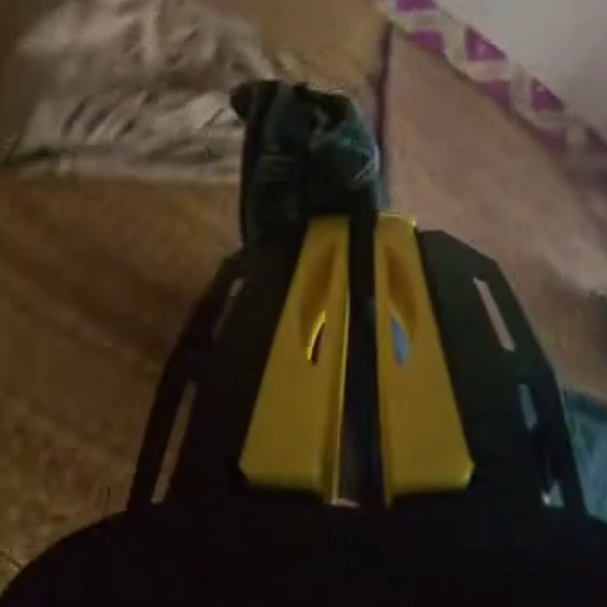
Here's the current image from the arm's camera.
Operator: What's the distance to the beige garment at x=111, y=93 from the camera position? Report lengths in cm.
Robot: Around 35.4 cm.
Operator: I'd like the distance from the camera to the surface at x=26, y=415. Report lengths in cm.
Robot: Approximately 25.6 cm.
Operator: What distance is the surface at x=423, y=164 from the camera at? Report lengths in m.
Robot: 0.791 m or so.
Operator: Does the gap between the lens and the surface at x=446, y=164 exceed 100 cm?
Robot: nope
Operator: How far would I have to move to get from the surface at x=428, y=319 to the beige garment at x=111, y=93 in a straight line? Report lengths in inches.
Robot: I'd say 15.0 in.
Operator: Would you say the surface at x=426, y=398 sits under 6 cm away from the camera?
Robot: nope
